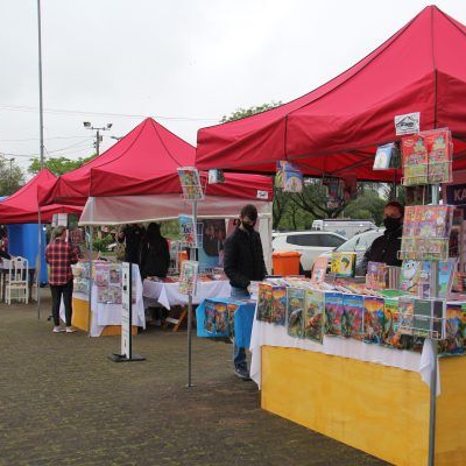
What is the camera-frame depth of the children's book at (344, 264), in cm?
610.5
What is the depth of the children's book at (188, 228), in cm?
714.1
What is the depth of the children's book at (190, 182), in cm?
709.8
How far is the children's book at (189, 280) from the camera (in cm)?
707.8
